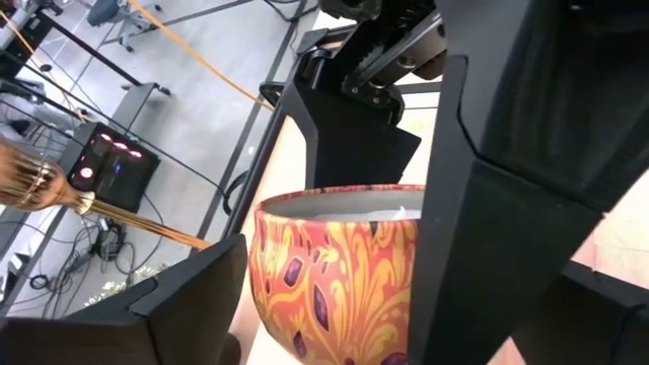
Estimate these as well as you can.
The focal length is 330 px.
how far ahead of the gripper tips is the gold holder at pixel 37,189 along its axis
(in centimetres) Approximately 3.4 cm.
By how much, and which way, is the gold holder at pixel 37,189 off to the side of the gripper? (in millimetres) Maybe 135 mm to the left.
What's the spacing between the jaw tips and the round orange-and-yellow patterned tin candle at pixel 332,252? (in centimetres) 5.3 cm in a straight line.
